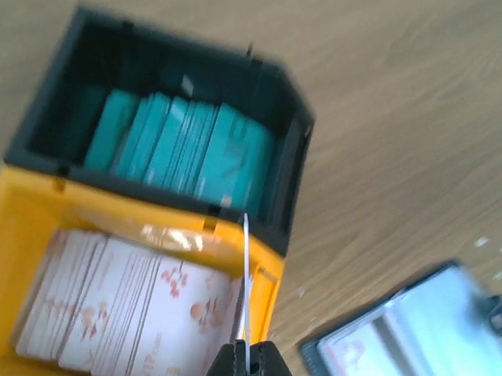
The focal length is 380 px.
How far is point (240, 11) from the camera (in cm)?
35.6
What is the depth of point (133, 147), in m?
0.280
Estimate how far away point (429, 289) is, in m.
0.299
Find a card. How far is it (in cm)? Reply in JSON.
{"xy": [187, 307], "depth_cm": 26.6}
